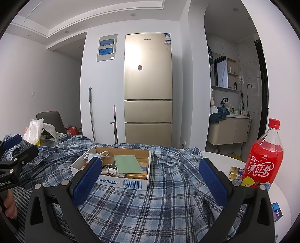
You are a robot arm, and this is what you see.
Between the round white tabletop at (x=221, y=159) and the green card at (x=128, y=164), the one that comes first in depth is the green card.
The estimated depth of the surface at (x=197, y=55) from the camera is 44.6 in.
The image puts the blue plaid shirt at (x=142, y=204) at a depth of 8.8 in.
In this image, the depth of the surface at (x=214, y=51) is roughly 57.6 in.
The depth at the surface at (x=202, y=123) is 51.7 in.
The depth at the surface at (x=209, y=59) is 45.2 in.
The surface at (x=129, y=97) appears at a camera distance of 47.0 in.
The surface at (x=142, y=105) has a depth from the camera of 47.6 in.
